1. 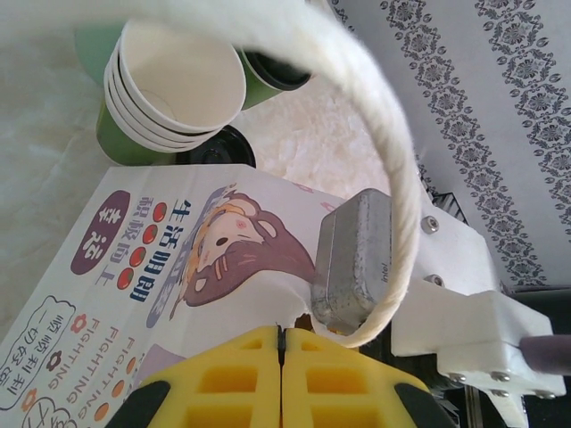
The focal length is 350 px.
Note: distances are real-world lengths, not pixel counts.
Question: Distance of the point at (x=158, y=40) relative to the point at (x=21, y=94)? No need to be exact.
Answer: Approximately 15 cm.

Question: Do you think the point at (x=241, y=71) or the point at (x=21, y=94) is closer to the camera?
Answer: That's the point at (x=241, y=71).

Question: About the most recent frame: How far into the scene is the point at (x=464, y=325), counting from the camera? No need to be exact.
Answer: 10 cm or so.

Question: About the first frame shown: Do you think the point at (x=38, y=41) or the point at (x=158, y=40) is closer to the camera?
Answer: The point at (x=158, y=40), by the look of it.

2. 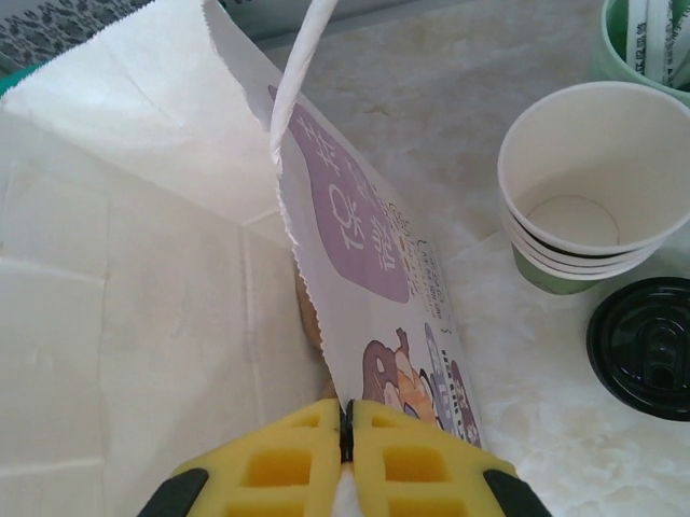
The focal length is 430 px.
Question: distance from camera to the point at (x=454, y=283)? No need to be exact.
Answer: It's roughly 36 cm from the lens.

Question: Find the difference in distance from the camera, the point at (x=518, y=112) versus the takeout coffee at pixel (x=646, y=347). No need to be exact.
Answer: 10 cm more distance.

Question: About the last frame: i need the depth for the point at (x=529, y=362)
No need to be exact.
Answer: That's 32 cm.

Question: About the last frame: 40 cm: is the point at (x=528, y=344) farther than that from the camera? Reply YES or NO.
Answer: NO

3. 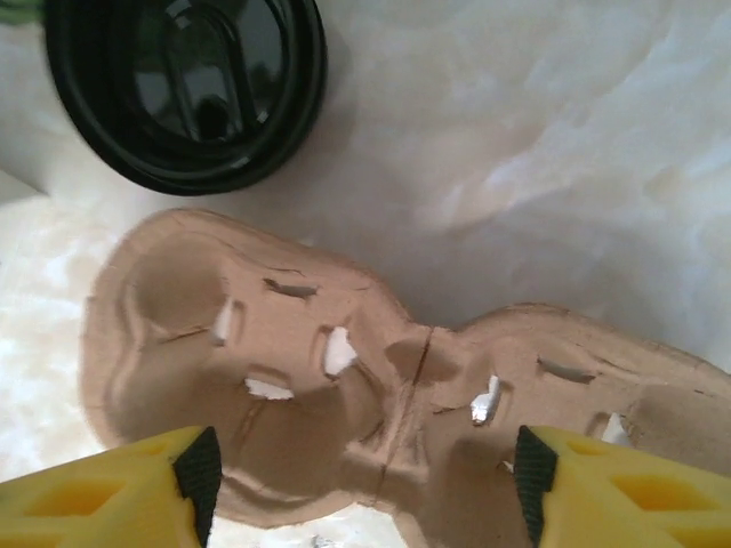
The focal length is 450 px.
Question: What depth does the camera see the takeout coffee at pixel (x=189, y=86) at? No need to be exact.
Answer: It's 15 cm away.

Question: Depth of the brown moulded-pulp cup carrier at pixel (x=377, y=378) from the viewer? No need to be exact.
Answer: Depth: 16 cm.

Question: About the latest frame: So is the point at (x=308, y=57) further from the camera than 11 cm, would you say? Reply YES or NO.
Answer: YES

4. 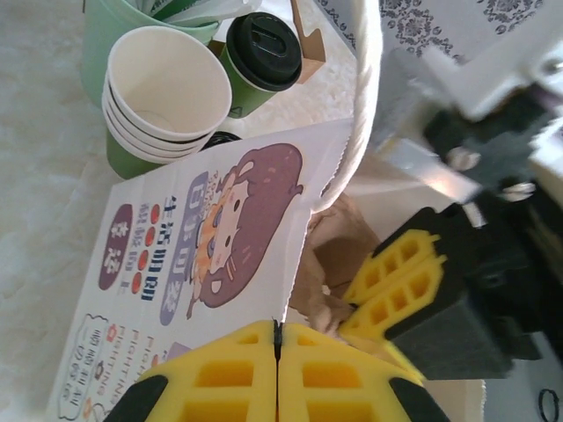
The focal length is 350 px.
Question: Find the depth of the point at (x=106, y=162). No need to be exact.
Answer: Approximately 36 cm.

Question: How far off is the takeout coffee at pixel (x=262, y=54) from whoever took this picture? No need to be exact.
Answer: I'd estimate 35 cm.

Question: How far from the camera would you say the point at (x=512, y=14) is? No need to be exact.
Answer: Somewhere near 53 cm.

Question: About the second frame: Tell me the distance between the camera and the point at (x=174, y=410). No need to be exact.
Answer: The depth is 21 cm.

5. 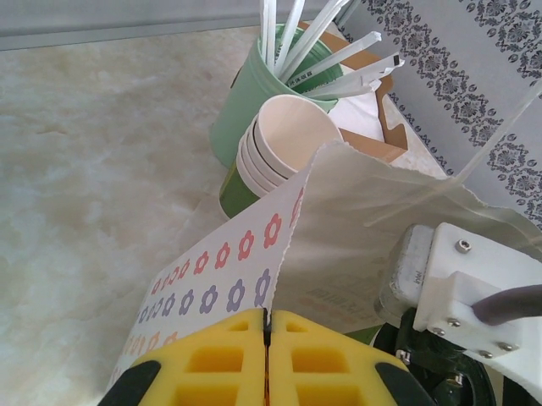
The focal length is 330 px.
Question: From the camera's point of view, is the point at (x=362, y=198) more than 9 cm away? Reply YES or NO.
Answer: YES

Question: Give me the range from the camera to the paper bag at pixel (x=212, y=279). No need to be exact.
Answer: Around 15 cm.

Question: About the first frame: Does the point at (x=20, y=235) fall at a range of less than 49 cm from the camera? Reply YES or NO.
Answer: YES

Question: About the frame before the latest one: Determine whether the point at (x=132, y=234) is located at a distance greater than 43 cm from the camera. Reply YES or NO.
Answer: NO

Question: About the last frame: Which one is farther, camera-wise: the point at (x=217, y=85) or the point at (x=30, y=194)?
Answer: The point at (x=217, y=85) is further away.

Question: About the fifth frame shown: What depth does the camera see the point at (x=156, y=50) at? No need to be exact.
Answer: I'd say 47 cm.

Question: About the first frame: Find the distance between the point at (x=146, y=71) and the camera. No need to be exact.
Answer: Around 29 cm.

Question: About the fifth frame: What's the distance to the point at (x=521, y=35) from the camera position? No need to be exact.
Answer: Its depth is about 56 cm.

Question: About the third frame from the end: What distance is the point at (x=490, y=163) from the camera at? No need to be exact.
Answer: 16 cm.

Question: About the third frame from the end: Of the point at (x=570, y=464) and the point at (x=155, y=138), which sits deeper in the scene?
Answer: It would be the point at (x=155, y=138).

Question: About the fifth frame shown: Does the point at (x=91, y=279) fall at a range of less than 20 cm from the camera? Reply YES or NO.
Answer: NO

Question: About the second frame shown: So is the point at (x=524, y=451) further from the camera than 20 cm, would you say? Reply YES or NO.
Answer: YES

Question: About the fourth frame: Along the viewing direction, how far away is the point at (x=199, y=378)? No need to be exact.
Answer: That's 7 cm.

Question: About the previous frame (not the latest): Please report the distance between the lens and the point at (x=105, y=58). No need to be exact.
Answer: About 30 cm from the camera.

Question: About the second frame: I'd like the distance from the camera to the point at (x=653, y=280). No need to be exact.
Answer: 28 cm from the camera.

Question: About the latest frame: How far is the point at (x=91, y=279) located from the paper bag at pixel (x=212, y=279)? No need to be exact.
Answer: About 22 cm apart.

